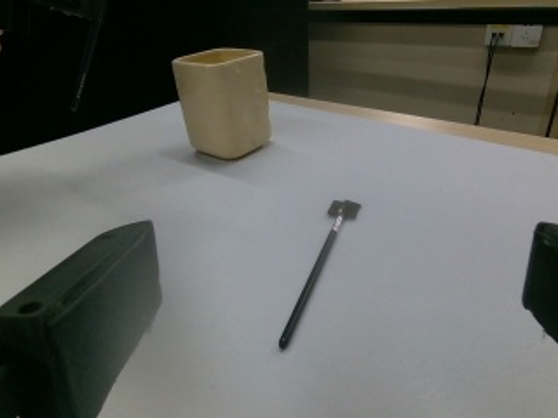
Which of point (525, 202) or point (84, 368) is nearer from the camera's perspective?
point (84, 368)

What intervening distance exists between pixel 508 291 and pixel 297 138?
0.318 metres

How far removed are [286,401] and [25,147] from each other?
0.902 metres

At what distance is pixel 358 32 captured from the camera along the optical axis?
1.546 m

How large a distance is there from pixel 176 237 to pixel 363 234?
6.13 inches

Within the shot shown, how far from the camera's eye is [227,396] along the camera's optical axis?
19.9 cm

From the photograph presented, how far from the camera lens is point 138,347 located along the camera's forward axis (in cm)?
23.1

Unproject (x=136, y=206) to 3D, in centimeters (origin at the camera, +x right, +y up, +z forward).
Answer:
(-13.8, 0.3, 37.9)

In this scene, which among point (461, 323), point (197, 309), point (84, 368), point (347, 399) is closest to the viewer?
point (84, 368)

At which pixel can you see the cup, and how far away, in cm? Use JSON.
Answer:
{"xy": [222, 103], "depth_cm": 40.8}

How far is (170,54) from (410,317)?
3.341 feet

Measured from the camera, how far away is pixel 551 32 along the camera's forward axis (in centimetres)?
114.7

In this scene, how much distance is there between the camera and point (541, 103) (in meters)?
1.252

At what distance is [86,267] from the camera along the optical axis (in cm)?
6.9

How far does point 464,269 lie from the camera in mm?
254

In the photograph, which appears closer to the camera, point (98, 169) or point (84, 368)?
point (84, 368)

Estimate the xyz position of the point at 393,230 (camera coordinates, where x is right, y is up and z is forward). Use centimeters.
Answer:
(9.3, -1.8, 30.1)

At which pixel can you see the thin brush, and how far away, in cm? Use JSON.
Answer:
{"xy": [316, 270], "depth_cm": 26.8}

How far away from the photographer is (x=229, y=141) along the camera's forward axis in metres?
0.432
